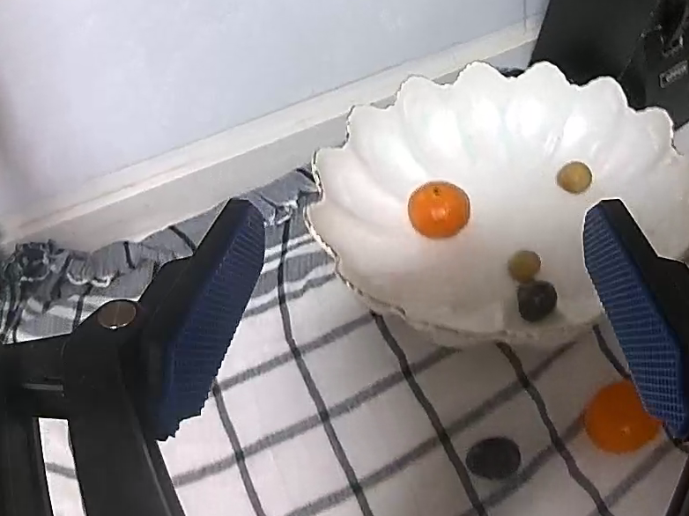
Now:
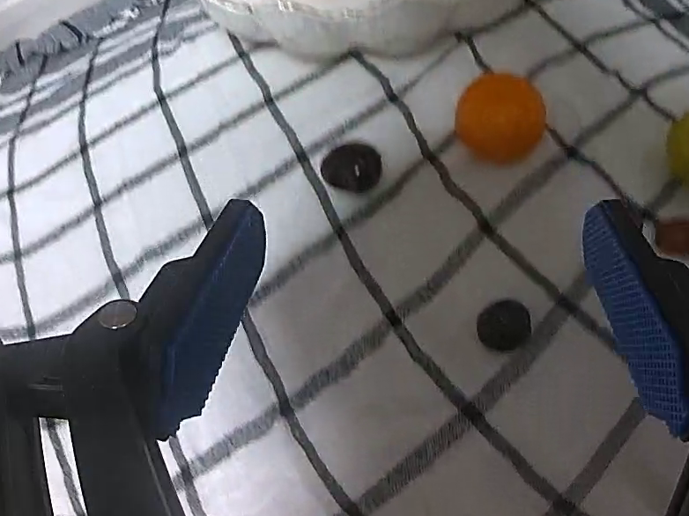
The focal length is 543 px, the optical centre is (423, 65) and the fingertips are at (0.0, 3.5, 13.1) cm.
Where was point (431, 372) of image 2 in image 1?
out of view
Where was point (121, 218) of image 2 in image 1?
[266, 474]
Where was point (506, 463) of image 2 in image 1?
out of view
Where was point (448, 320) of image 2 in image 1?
out of view
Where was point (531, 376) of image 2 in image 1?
out of view
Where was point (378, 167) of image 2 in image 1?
[517, 459]
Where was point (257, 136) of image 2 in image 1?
[398, 409]
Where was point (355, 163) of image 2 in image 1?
[497, 455]
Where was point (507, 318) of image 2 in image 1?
out of view
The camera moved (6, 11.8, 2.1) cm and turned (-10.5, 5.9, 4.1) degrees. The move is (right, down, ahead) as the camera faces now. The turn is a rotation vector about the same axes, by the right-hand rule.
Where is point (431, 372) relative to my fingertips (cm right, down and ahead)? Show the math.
Same point in image 1: out of view, so can't triangulate
Depth ≈ 18.8 cm
Right of the camera ≈ 0.3 cm
Down from the camera ≈ 12.0 cm
Offset = (right, down, depth) - fingertips = (0.3, 12.0, 18.8) - (0.0, 3.5, 13.1) = (0.3, 8.5, 5.7) cm
Would the fingertips close on that exact spot? no
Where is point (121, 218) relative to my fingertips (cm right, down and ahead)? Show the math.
Same point in image 1: (266, 474)
Lens distortion: too large to triangulate
Depth ≈ 25.3 cm
Right of the camera ≈ -16.4 cm
Down from the camera ≈ 8.3 cm
Offset = (right, down, depth) - fingertips = (-16.4, 8.3, 25.3) - (0.0, 3.5, 13.1) = (-16.4, 4.8, 12.2) cm
Would the fingertips close on that exact spot? no
